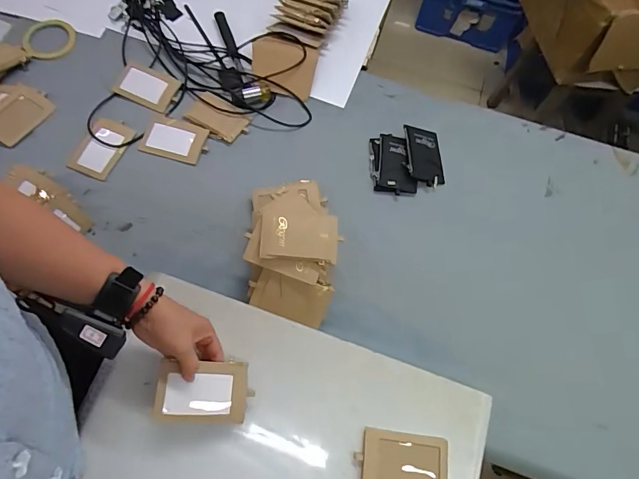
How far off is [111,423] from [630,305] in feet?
2.641

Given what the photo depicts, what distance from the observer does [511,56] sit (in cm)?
179.2

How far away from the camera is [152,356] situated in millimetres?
534

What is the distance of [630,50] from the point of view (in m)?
1.079

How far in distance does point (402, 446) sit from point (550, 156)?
58.4cm

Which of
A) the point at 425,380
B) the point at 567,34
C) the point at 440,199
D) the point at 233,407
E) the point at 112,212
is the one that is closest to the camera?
the point at 233,407

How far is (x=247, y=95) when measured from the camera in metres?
0.739

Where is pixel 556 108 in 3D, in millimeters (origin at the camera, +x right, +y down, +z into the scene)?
(762, -421, 1332)

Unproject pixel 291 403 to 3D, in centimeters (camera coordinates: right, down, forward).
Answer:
(-3.9, 22.3, 54.3)

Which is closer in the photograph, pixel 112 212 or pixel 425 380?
pixel 425 380

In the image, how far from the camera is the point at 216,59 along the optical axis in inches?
30.27

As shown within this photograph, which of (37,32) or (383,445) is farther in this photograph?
(37,32)

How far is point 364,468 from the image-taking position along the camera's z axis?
1.671ft

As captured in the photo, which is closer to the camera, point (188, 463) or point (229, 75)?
point (188, 463)

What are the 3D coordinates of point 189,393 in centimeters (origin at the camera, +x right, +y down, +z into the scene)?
(-16.1, 19.1, 49.0)

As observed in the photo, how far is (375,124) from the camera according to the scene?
2.479 feet

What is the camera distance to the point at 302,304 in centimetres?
58.2

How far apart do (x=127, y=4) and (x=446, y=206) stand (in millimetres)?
722

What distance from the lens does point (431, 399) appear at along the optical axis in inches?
21.60

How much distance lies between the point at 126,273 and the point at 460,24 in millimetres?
1885

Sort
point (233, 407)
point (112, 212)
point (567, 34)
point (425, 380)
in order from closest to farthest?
point (233, 407)
point (425, 380)
point (112, 212)
point (567, 34)

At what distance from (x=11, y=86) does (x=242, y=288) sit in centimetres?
55.4

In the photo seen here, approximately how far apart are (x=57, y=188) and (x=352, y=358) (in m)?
0.519
